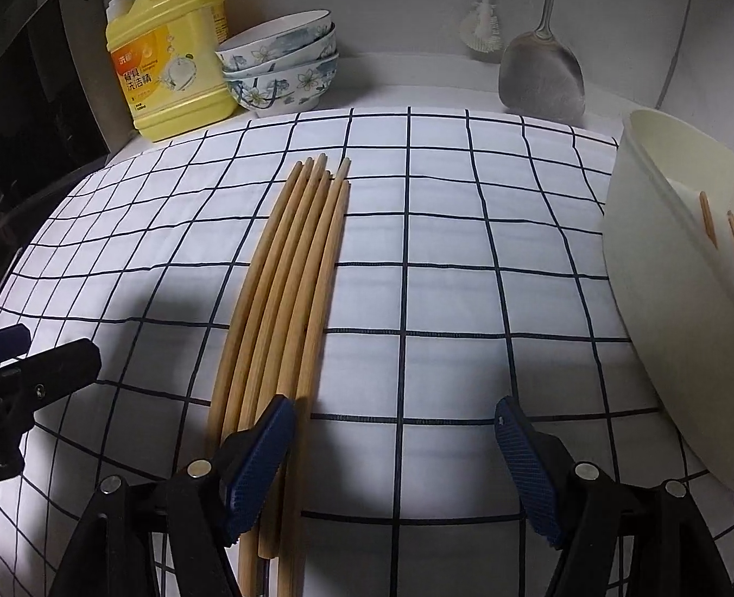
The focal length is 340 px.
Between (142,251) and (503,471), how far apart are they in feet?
0.810

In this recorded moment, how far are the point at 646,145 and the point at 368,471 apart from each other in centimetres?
27.9

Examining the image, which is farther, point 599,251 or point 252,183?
point 252,183

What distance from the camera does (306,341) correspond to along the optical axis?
14.1cm

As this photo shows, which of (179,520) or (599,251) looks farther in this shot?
(599,251)

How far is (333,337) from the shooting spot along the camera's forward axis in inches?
5.69

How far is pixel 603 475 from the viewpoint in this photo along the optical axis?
58 millimetres

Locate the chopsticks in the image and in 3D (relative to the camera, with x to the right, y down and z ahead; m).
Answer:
(285, 300), at (-0.039, 0.001, 0.155)

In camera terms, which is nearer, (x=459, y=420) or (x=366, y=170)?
(x=459, y=420)

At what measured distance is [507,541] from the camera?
0.089 m

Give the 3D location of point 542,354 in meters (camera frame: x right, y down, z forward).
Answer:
(0.077, 0.024, 0.132)

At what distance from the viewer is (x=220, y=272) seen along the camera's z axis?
0.566 ft

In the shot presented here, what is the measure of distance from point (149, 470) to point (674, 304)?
8.96 inches

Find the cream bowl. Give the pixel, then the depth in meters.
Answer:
[665,333], 0.095 meters

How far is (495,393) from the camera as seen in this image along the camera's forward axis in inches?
4.89

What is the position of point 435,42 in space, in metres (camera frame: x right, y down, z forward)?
(0.070, -0.295, 0.294)

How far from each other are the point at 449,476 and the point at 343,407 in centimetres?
4.9

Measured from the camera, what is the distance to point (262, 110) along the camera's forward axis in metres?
0.276

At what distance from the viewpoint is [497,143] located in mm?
226
